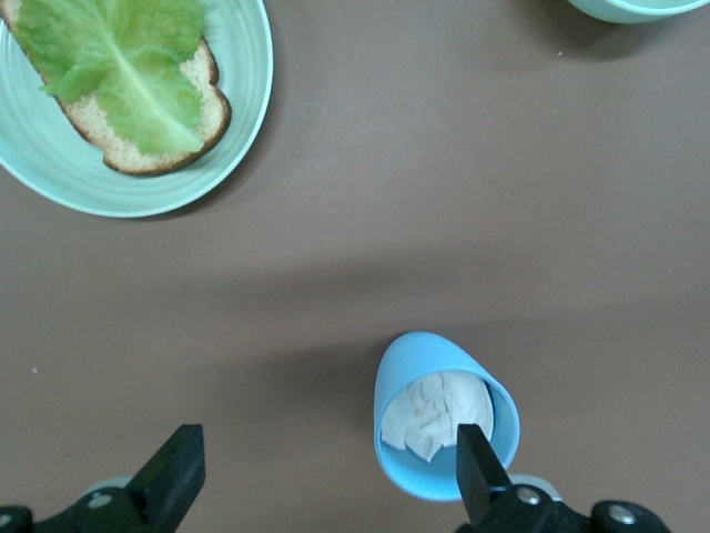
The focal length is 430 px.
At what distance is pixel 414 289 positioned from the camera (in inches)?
12.66

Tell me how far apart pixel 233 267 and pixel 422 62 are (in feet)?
0.645

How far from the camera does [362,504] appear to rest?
349mm

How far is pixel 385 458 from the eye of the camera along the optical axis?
0.242 metres

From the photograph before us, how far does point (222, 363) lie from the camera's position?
32.6 centimetres

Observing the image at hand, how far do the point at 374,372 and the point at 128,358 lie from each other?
18.7cm

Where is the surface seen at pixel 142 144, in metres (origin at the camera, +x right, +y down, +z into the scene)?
(-0.129, -0.075, 0.254)

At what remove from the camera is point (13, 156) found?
0.913 ft

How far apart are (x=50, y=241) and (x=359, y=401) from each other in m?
0.256

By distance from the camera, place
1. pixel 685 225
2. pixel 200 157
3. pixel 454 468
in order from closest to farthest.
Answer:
pixel 454 468 < pixel 200 157 < pixel 685 225

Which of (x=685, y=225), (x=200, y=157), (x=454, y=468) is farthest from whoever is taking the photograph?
(x=685, y=225)

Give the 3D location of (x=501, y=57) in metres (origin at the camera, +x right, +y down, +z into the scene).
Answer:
(0.100, -0.149, 0.297)

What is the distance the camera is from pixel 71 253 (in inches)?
12.16

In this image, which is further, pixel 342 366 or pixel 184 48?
pixel 342 366

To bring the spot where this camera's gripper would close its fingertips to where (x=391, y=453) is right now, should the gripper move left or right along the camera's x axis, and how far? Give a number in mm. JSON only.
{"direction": "right", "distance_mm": 30}

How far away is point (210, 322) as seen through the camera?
32.0cm

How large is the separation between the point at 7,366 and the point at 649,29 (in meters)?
0.526

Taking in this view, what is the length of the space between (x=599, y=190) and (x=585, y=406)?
0.558ft

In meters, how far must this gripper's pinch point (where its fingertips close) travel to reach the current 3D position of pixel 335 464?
0.201

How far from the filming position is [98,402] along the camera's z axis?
0.327m

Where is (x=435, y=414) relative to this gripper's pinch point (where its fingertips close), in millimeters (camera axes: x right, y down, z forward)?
(59, 29, 108)

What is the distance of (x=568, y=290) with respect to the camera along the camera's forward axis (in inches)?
12.82

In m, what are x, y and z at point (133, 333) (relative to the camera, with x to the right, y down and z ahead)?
(-0.168, 0.047, 0.320)

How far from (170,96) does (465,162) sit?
0.654 feet

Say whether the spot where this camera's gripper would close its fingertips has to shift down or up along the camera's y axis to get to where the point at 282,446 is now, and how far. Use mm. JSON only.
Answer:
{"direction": "down", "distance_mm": 76}

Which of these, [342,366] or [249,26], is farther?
[342,366]

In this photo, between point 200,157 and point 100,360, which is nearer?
point 200,157
